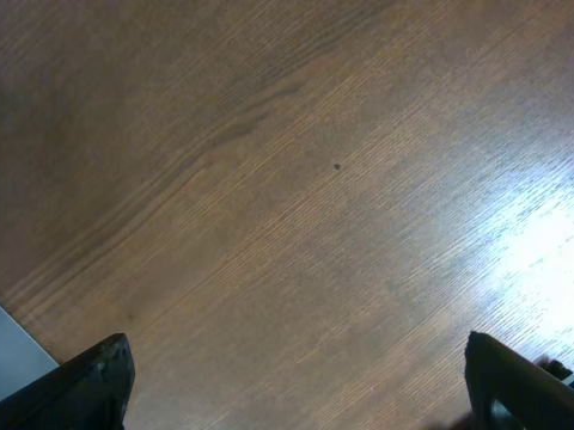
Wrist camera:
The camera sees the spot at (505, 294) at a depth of 12.7in.
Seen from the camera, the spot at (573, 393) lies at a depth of 2.6in.
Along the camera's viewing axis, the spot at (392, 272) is 12.8in out.
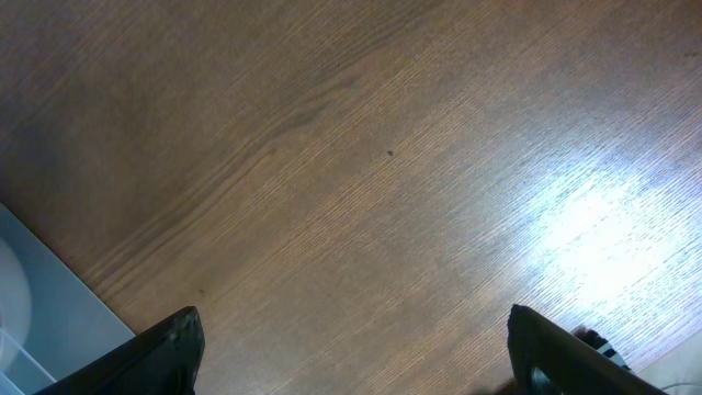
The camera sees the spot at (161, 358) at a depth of 3.0in.
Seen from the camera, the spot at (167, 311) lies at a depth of 13.6in.
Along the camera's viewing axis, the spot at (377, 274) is 13.1in out.
